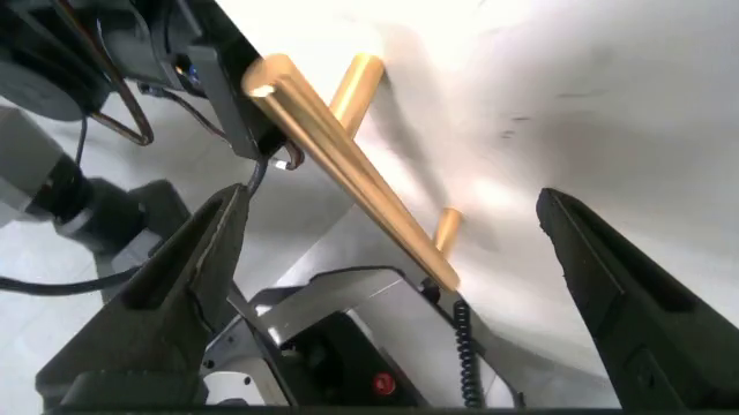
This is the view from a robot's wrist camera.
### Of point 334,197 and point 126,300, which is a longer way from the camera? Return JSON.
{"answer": "point 334,197"}

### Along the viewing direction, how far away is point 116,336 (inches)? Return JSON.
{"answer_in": 2.7}

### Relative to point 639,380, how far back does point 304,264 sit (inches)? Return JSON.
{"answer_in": 34.2}

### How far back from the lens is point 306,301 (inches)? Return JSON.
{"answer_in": 22.4}

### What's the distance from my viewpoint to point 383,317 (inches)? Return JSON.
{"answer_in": 22.0}

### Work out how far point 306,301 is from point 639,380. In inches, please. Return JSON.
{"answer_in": 20.6}

